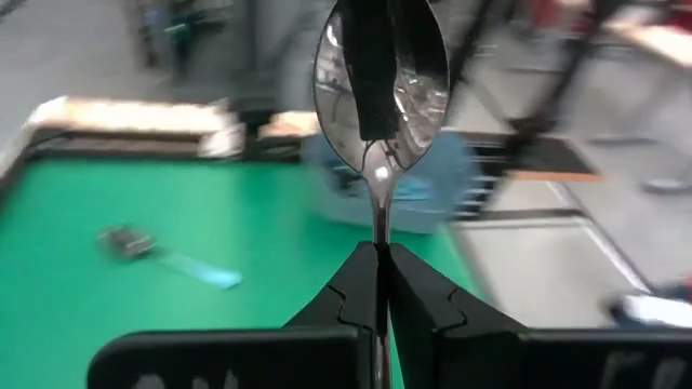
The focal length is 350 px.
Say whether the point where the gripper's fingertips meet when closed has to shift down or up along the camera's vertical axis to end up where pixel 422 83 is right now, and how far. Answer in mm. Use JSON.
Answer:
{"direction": "up", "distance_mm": 54}

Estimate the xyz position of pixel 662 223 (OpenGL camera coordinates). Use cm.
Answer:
(209.9, -16.9, -232.7)

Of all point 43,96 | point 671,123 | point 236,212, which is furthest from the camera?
point 671,123

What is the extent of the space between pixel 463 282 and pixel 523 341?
564 millimetres

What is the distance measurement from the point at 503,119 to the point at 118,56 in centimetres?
279.1

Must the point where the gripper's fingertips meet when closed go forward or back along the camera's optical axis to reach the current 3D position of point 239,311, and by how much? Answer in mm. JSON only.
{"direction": "forward", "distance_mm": 353}

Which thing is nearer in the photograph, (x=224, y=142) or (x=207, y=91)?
(x=224, y=142)

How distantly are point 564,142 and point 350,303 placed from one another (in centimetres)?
329.3

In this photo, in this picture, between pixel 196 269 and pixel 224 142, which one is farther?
pixel 224 142

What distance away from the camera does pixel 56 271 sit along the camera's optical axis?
1.487ft

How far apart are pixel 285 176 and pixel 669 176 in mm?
3416

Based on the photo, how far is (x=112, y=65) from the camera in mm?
2208

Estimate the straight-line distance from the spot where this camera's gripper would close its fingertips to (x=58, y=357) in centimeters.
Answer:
46.5

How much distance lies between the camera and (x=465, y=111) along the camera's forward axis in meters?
2.73

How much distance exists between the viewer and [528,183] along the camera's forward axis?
2323 mm

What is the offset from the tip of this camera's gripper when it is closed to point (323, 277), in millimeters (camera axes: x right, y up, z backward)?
(-49, -99, -414)

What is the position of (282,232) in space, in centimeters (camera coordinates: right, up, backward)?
(-10.8, -5.6, -56.5)

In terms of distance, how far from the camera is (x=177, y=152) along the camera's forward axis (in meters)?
0.64

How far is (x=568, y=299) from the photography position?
1705mm

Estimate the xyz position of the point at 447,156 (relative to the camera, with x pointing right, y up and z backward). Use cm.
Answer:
(18.5, 8.0, -66.6)

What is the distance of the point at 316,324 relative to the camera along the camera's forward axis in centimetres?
5.9

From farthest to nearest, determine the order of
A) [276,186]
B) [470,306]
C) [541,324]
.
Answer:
1. [541,324]
2. [276,186]
3. [470,306]

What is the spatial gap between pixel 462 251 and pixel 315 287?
0.27 metres

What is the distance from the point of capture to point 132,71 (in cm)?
220.6

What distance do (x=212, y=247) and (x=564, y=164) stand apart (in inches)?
108.73

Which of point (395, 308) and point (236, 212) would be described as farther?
point (236, 212)

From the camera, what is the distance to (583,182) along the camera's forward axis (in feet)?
8.18
